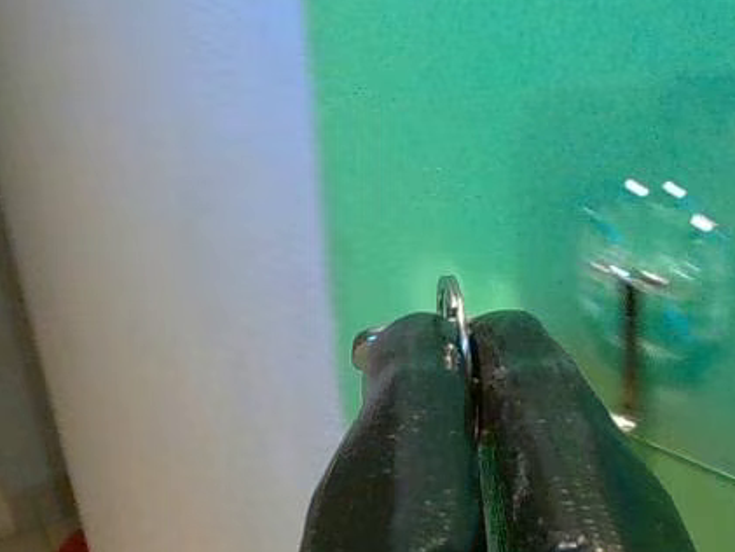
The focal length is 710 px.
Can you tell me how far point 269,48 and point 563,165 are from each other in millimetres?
107

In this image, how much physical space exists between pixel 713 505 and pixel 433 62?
3.62 inches

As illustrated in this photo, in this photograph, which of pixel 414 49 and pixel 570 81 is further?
pixel 414 49

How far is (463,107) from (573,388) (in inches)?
2.62

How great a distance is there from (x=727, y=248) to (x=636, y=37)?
3.2 cm

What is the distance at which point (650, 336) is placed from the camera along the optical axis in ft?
0.353

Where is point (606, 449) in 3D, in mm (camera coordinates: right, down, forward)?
(24, 17, 69)

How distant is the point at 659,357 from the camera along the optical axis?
0.351 ft

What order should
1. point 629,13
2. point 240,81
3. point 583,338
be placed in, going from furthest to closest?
point 240,81 > point 583,338 > point 629,13

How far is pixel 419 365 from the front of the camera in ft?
0.263

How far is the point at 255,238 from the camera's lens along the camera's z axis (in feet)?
0.754

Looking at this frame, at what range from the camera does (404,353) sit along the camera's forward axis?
0.084 metres

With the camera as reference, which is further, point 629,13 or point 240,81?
point 240,81

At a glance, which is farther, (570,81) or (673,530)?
(570,81)

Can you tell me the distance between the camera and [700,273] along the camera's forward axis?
98 millimetres

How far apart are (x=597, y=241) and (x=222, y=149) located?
15.5 centimetres

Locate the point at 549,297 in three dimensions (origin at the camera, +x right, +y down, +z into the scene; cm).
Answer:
(3.2, 0.4, 12.3)

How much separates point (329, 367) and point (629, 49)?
5.14 inches

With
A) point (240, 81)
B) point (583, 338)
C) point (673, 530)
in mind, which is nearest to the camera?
point (673, 530)

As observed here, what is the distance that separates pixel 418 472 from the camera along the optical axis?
63 mm

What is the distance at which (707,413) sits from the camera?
102mm

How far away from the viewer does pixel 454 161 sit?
0.137 metres

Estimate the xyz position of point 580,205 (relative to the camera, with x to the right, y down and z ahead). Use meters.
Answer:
(0.034, -0.011, 0.113)
